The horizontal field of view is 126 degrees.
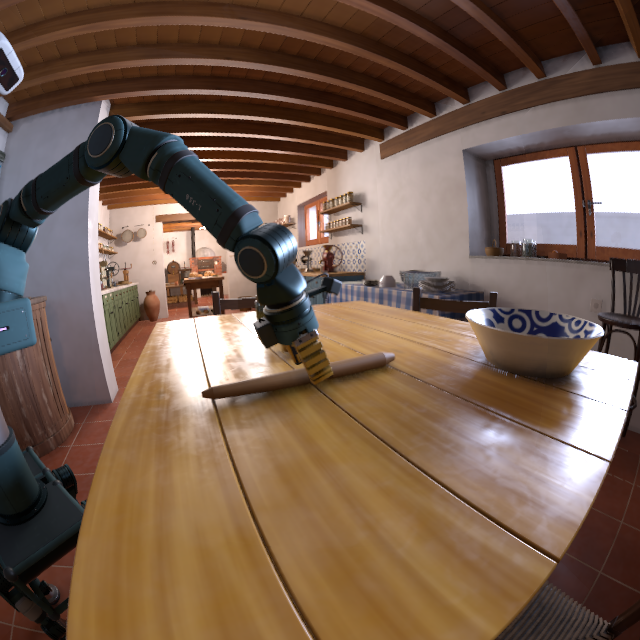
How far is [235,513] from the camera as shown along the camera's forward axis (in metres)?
0.202

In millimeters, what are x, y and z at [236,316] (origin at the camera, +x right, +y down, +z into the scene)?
(-339, -14, 1147)

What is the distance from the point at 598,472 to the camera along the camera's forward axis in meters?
0.172

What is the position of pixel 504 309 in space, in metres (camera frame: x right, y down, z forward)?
(0.474, -0.027, 0.643)

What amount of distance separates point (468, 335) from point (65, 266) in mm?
2558

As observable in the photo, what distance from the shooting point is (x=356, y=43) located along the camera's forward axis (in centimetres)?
131.6

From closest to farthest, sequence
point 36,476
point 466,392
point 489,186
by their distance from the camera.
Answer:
point 466,392 < point 36,476 < point 489,186

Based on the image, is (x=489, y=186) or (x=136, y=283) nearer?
(x=489, y=186)

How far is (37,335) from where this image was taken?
119.7 cm

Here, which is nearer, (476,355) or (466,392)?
(466,392)

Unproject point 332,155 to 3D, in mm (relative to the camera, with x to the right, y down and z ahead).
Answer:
(176, -2314, 3641)

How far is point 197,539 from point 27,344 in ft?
1.775

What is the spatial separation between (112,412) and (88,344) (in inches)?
22.26

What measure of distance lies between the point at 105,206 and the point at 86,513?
6.608 meters

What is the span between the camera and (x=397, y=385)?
0.459 metres

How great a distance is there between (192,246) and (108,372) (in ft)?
27.905

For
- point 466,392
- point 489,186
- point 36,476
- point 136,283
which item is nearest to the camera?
point 466,392

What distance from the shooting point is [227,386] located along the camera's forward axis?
416 millimetres

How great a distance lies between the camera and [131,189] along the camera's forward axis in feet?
12.791

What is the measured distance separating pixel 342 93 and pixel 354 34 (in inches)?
35.88

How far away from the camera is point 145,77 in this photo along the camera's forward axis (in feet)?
4.762

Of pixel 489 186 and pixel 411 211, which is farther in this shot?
pixel 411 211

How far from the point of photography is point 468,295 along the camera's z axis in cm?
209.5
